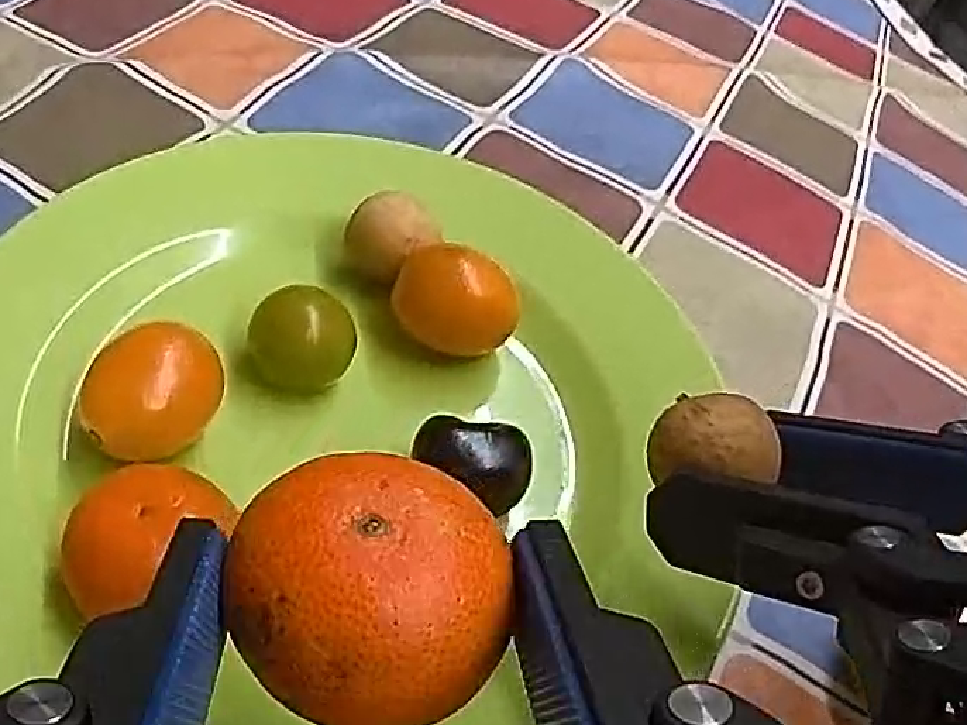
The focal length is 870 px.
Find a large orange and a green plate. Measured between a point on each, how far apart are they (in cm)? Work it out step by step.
Large orange: at (365, 583), depth ≈ 10.3 cm
Green plate: at (193, 233), depth ≈ 25.9 cm
Gap in the image plane ≈ 7.9 cm
Depth gap = 25.9 - 10.3 = 15.6 cm
Distance = √(gap in the image plane² + depth gap²) = √(7.9² + 15.6²) = 17.5 cm
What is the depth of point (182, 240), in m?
0.257
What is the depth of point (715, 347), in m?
0.270
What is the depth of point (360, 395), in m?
0.235
